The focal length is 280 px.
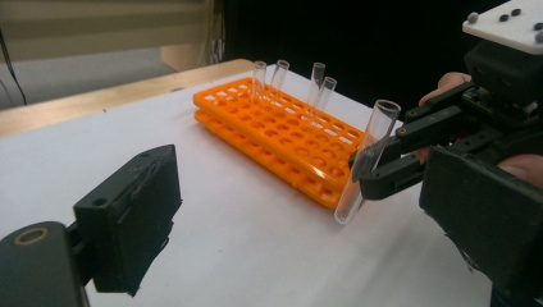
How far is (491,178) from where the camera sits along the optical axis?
0.230ft

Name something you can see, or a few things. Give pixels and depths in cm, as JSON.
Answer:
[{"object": "orange rack", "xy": [282, 128], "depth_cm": 35.5}, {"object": "tube", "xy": [368, 160], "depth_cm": 18.3}]

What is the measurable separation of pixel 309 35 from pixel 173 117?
3.317ft

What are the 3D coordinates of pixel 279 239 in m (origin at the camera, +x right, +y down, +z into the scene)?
(0.008, 0.085, 0.274)

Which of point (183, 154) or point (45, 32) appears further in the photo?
point (45, 32)

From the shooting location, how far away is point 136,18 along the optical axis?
1.453 meters

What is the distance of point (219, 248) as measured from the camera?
255 mm

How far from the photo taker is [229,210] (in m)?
0.293

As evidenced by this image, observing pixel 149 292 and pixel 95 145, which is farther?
pixel 95 145

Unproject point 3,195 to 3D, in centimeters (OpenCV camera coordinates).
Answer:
(-25.4, 3.9, 26.2)

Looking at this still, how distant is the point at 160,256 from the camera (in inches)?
9.42

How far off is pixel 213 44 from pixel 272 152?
1.754 meters

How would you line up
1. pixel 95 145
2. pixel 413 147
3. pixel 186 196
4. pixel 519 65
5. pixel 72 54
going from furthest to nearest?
pixel 72 54
pixel 95 145
pixel 186 196
pixel 413 147
pixel 519 65

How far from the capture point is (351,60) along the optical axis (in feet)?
3.722

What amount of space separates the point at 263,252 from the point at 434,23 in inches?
37.82

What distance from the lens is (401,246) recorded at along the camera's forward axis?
29.2 centimetres

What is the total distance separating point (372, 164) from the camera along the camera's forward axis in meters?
0.185

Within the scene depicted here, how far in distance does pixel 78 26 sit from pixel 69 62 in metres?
0.915
